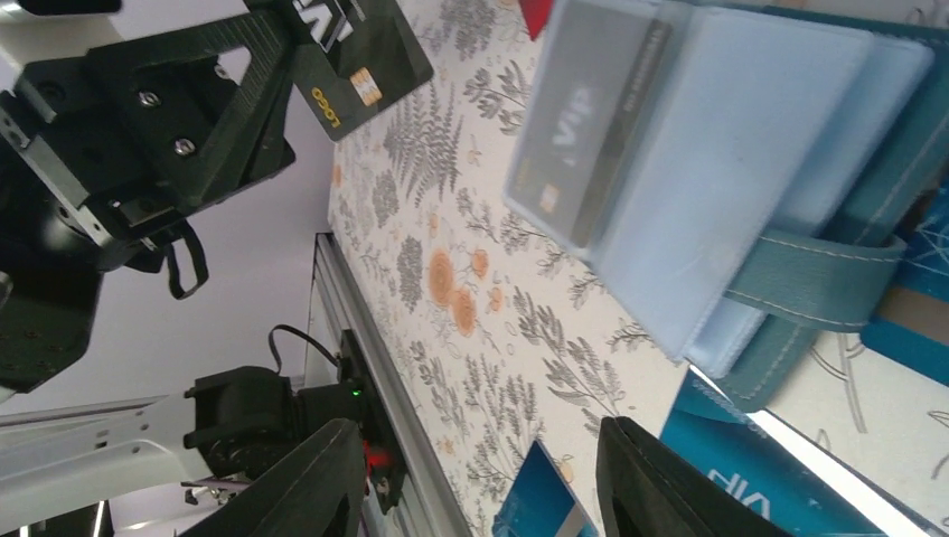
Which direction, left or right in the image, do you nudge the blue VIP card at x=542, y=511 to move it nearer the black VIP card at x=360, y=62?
left

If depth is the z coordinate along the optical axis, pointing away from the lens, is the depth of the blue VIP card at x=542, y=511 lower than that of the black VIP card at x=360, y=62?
no

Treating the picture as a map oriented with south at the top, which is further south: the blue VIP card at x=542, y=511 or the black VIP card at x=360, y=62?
the black VIP card

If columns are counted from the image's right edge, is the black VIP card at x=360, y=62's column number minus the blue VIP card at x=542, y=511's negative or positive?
positive

